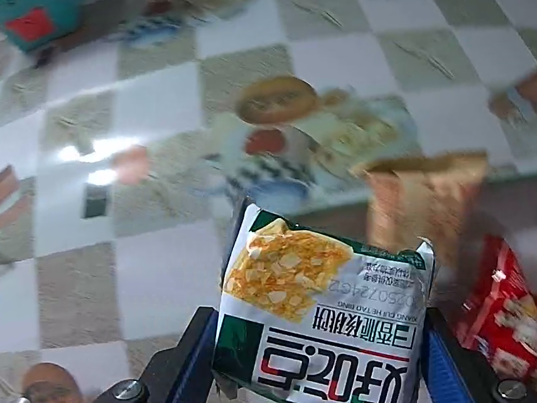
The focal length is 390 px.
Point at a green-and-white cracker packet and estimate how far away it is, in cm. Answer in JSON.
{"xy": [321, 318], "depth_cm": 10.0}
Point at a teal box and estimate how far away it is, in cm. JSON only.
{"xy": [32, 0], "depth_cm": 21.4}
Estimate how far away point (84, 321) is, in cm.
19.6
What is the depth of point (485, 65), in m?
0.258
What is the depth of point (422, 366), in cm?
10.3
